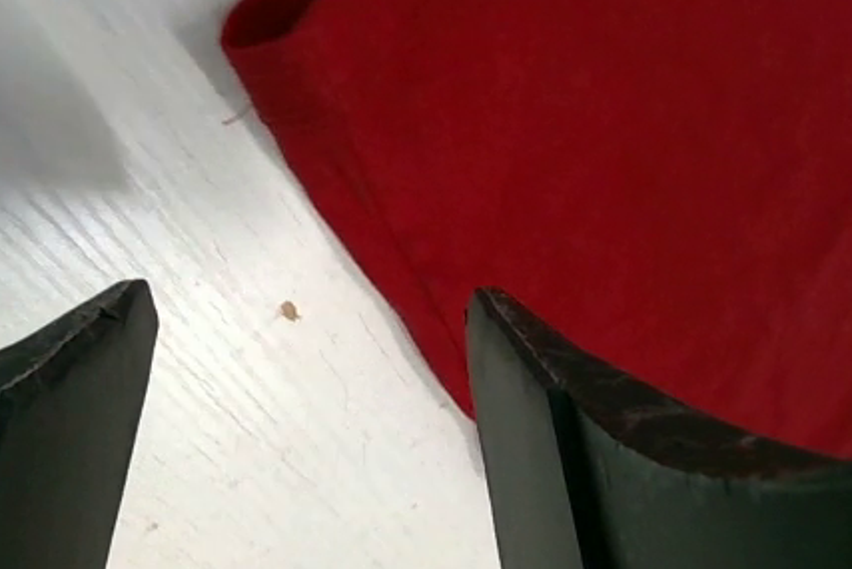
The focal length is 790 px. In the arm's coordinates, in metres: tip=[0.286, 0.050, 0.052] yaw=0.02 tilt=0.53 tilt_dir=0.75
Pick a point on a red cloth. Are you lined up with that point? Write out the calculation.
Red cloth: at (639, 66)
Spot straight below the gripper: (246, 209)
Offset right in the picture: about 0.101 m
Offset up in the picture: about 0.022 m
Picture right, in the arm's axes = (cos(yaw), sin(yaw)) = (cos(0.02), sin(0.02)) = (1.000, 0.020)
Picture up, in the arm's axes = (-sin(yaw), cos(yaw)) = (-0.020, 1.000)
Move = offset right * picture right + offset up * picture up = 0.101 * (1.000, 0.020) + 0.022 * (-0.020, 1.000) = (0.101, 0.024) m
Goal = tip + move = (0.286, 0.050) + (0.101, 0.024) = (0.387, 0.074) m
Distance to move = sqrt(0.101^2 + 0.024^2) = 0.104 m
Lined up (within 0.02 m)? 0.104 >= 0.02, so no
